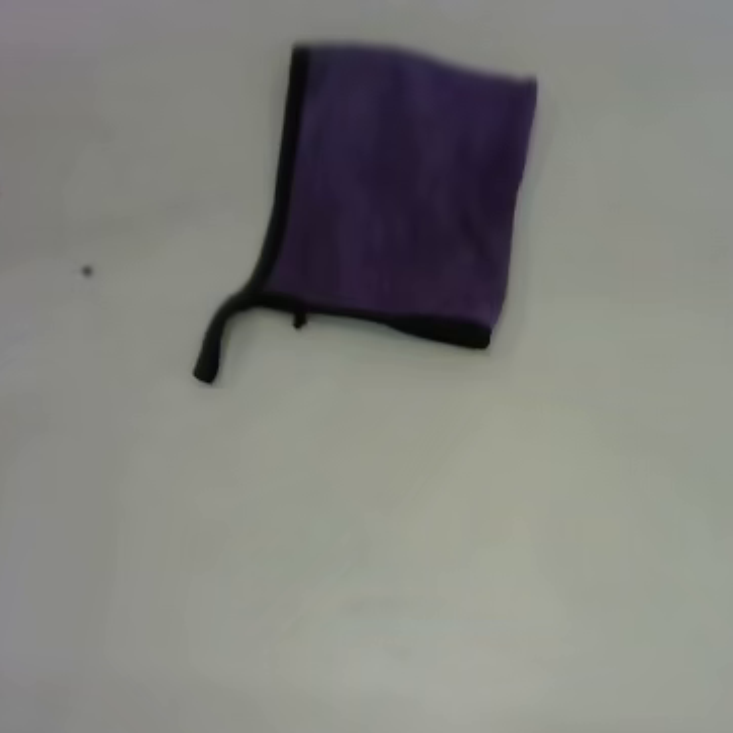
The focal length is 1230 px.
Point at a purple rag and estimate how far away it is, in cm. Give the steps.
Position in the image: (401, 156)
Edge pixels: (273, 210), (508, 261)
Size in the image = √((508 - 273)² + (261 - 210)²) = 240 px
Actual size ≈ 10.6 cm
Distance from the camera = focal length × actual size / size in the image = 1230 × 10.6 / 240 = 54.3 cm
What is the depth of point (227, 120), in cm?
56.8
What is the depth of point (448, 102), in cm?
55.2
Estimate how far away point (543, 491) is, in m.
0.523
